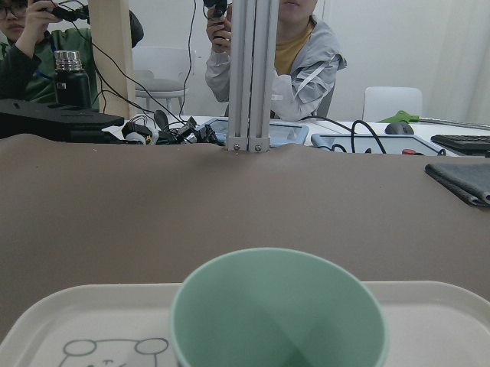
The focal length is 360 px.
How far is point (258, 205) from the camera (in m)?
0.39
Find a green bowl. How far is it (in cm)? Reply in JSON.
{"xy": [269, 307], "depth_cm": 16.5}
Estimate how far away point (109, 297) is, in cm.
23.7
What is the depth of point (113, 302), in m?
0.24
